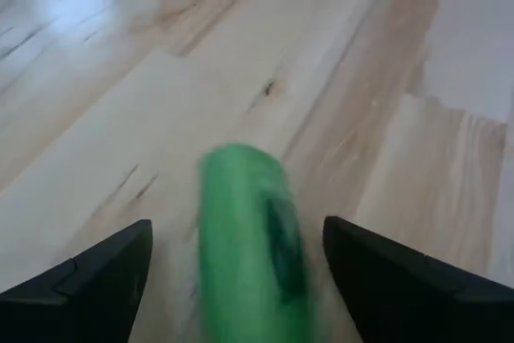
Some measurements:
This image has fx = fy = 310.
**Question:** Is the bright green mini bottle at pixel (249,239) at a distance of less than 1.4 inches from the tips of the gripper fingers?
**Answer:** yes

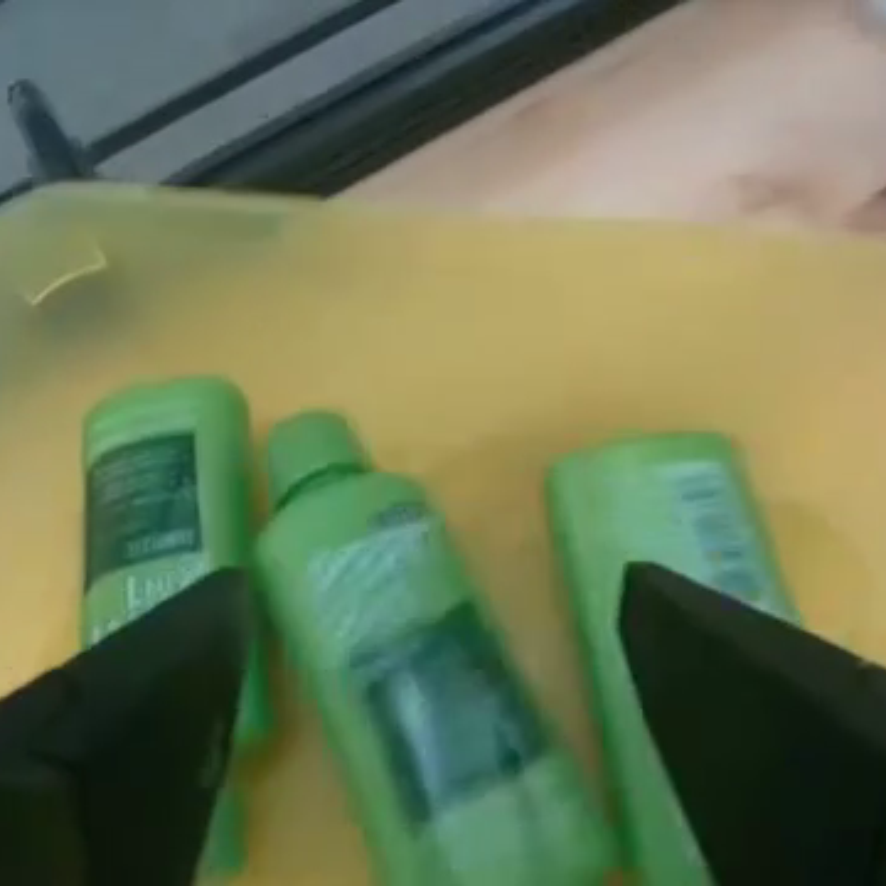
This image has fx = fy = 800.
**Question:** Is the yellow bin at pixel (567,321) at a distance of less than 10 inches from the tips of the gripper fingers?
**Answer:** yes

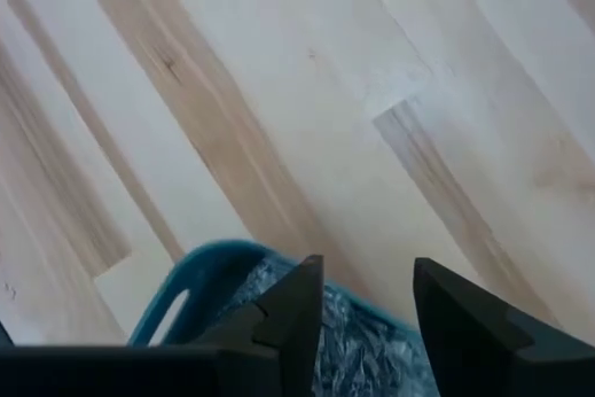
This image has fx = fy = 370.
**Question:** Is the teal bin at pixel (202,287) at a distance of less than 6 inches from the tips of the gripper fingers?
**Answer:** yes

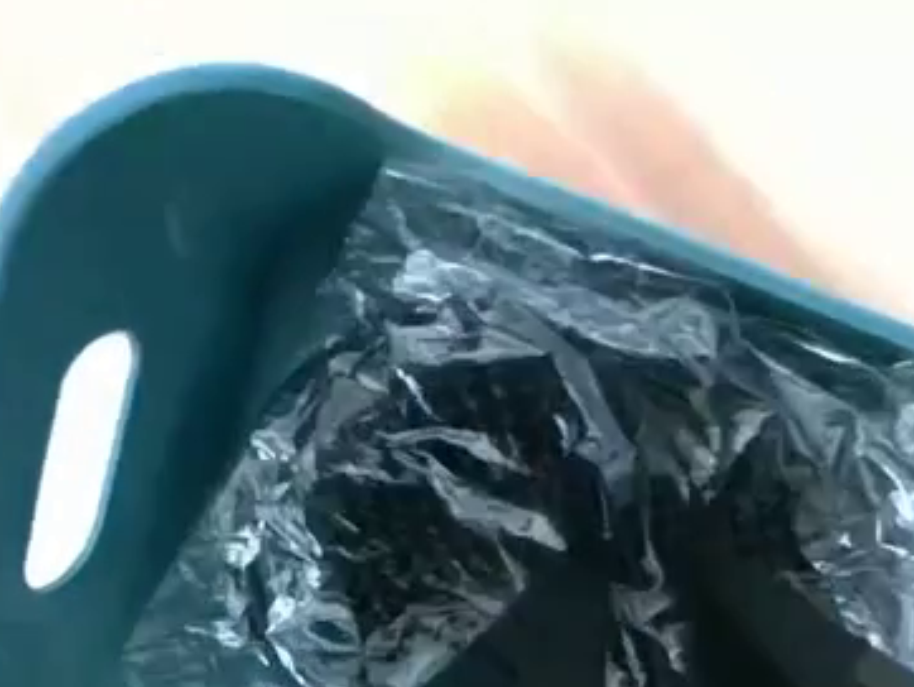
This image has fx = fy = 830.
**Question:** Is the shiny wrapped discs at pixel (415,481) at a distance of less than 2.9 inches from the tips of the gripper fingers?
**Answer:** yes

